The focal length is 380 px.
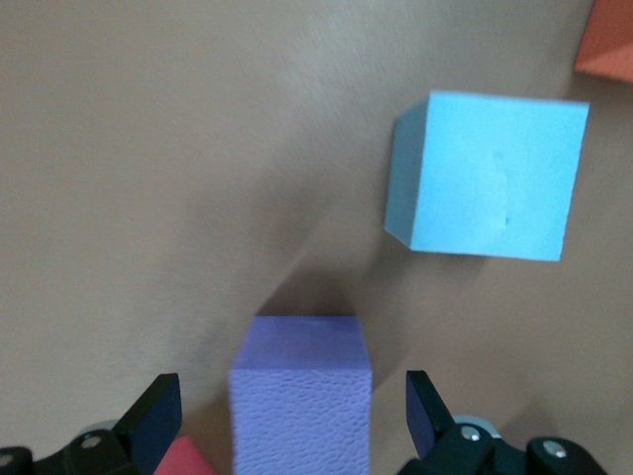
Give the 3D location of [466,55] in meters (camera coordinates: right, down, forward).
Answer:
(0.075, -0.093, 0.193)

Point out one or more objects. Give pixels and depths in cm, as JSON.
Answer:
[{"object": "light blue block", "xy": [485, 177], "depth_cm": 14.7}]

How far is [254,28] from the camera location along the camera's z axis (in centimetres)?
19.0

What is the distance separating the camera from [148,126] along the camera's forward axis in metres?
0.20

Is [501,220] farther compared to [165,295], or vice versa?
[165,295]

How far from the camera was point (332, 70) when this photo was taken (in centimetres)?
19.4

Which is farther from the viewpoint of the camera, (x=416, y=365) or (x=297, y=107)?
(x=416, y=365)

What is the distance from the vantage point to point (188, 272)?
21.4 centimetres

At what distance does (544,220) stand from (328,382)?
0.11 meters

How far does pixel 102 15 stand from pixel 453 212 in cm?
19.3

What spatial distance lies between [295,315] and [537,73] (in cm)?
18.1

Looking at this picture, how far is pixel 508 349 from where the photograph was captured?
223 millimetres

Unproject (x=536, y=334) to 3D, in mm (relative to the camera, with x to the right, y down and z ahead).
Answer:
(127, 56, 221)

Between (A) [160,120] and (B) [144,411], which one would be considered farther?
(A) [160,120]

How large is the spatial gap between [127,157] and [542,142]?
19.5 centimetres

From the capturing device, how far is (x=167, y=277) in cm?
21.4

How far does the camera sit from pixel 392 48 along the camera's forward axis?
192 millimetres

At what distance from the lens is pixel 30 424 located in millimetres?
231
